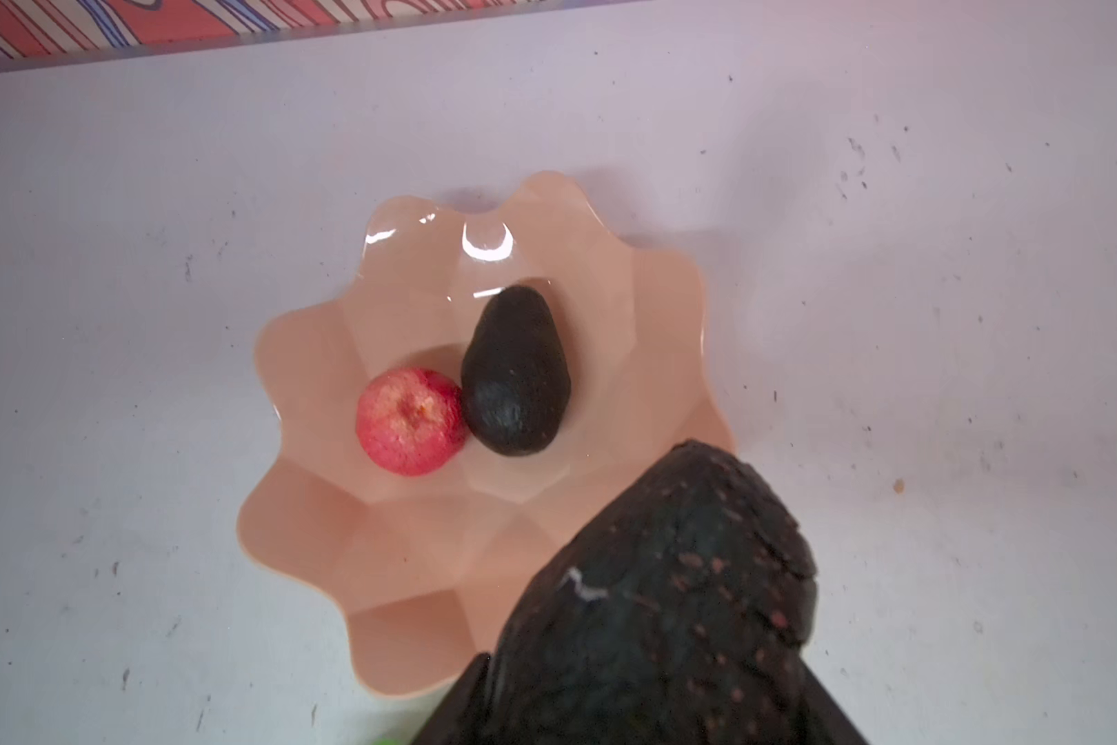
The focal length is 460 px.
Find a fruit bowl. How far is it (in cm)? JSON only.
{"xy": [425, 553], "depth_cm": 25.5}
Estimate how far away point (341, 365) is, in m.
0.271
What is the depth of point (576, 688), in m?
0.064
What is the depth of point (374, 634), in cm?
21.8
